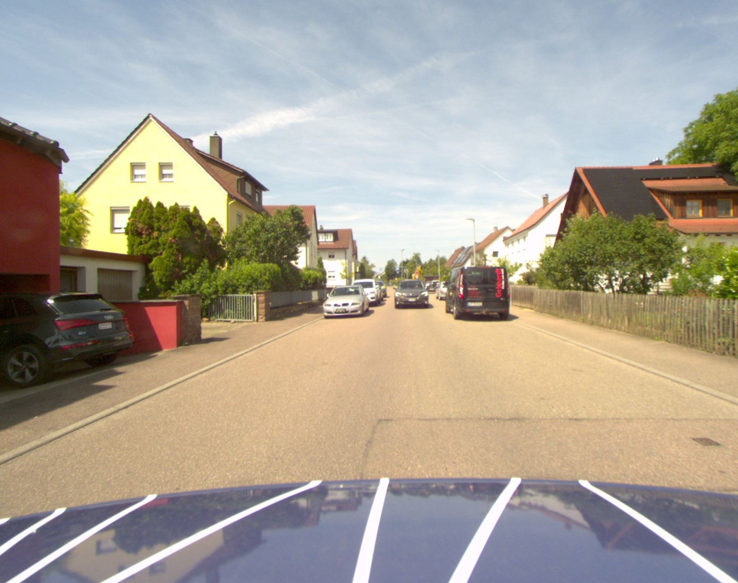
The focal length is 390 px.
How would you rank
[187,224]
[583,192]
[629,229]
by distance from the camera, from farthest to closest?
[583,192], [187,224], [629,229]

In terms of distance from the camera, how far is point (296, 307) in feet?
64.5

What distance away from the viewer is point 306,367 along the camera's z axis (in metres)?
7.78

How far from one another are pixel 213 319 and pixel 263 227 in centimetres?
449

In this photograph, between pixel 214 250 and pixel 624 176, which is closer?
pixel 214 250

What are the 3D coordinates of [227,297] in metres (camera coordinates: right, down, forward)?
(-5.61, 0.20, 15.81)

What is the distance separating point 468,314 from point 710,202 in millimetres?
20827

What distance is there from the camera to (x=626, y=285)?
12.3 meters

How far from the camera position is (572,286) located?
13.9 m

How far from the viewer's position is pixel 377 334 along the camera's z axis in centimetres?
1199

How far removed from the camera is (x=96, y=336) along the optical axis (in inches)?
295

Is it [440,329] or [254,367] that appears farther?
[440,329]

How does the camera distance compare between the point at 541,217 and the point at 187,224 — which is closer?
the point at 187,224

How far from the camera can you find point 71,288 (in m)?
12.8

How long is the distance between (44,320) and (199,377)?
8.88 ft

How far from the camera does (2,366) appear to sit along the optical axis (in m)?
6.83

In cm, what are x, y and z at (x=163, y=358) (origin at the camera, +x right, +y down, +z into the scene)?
(-473, 154, 923)

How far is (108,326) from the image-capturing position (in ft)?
25.2

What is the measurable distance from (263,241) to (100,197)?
11218 mm

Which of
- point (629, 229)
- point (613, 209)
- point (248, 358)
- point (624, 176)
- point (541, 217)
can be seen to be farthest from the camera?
point (541, 217)

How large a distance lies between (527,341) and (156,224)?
14.4 metres

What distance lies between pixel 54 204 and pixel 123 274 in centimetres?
559

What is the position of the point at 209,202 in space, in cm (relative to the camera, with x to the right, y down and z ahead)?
(-864, -485, 2155)
